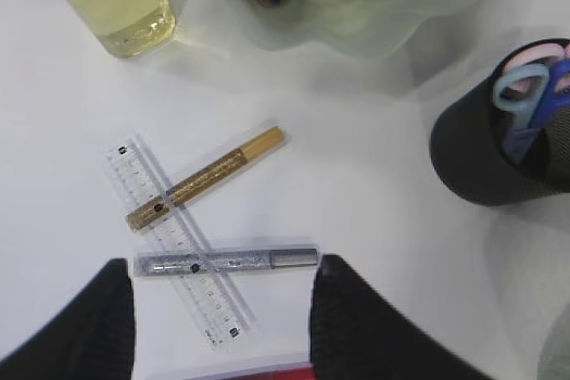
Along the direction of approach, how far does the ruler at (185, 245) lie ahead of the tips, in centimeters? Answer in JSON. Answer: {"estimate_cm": 22.4}
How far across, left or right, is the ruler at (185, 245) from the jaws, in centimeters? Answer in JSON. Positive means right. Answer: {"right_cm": -2.1}
